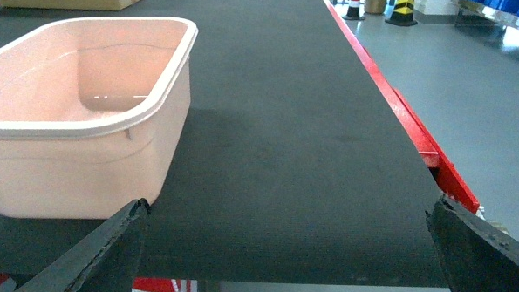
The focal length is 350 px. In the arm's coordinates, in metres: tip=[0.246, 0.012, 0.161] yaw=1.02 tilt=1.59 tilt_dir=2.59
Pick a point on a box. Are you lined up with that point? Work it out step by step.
Box: at (74, 157)
Going straight down, the gripper lands: below the picture
Offset right in the picture ≈ -0.177 m
Offset up in the picture ≈ 0.185 m
Picture right, in the arm's axes = (cos(yaw), sin(yaw)) = (cos(1.02), sin(1.02)) = (0.523, 0.852)
Picture up, in the arm's axes = (-sin(yaw), cos(yaw)) = (-0.852, 0.523)
Move = offset right × picture right + offset up × picture up = -0.177 × (0.523, 0.852) + 0.185 × (-0.852, 0.523) = (-0.250, -0.054) m
Goal = tip + move = (0.246, 0.012) + (-0.250, -0.054) = (-0.004, -0.042) m
Distance to move = √((-0.250)² + (-0.054)²) = 0.256 m
Lined up (within 0.02 m)? 0.256 ≥ 0.02, so no
